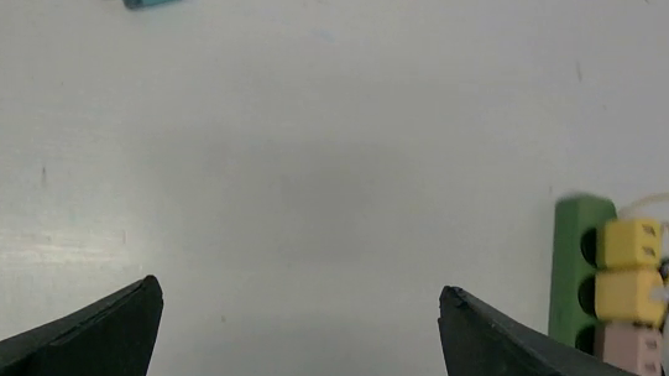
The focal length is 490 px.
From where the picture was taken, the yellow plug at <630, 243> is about forty centimetres away.
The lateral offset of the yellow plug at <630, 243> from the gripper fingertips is twenty-six centimetres right.
